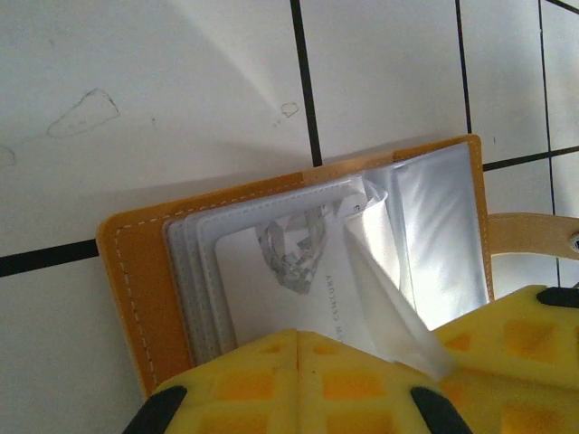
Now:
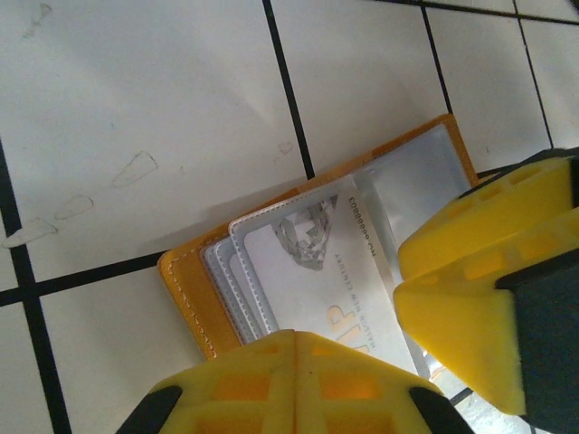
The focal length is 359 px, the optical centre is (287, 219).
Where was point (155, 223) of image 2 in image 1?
[110, 195]
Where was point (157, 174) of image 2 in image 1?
[118, 124]
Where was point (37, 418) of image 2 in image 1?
out of view
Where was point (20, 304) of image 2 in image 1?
out of view
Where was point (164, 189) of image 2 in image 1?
[126, 147]
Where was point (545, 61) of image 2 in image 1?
[555, 49]
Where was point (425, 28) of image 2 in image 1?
out of view
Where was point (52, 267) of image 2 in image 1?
out of view
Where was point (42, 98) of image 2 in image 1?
out of view
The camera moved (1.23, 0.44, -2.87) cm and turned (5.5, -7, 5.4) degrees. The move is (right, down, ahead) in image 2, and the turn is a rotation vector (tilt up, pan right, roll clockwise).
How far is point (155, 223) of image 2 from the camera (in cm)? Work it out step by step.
Same point in image 1: (110, 195)
Lens distortion: small
With the camera's turn undone = (110, 195) rotated by (-5.5, 7, -5.4) degrees = (162, 244)
Parallax in y = 244 - 223 = 21 px
Pixels from centre = 244 - 219 = 25 px
Depth = (focal length × move down - pixels from centre × move ahead) / parallax = (359 × 0.44 - 25 × (-2.87)) / 21 = (157.96 - (-71.75)) / 21 = 229.71 / 21 = 10.9 cm
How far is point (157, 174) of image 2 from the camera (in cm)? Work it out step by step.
Same point in image 1: (118, 124)
Lens distortion: small
With the camera's turn undone = (118, 124) rotated by (-5.5, 7, -5.4) degrees = (165, 177)
Parallax in x = 165 - 157 = 8 px, too small to triangulate
Depth by eye ≈ 11.7 cm
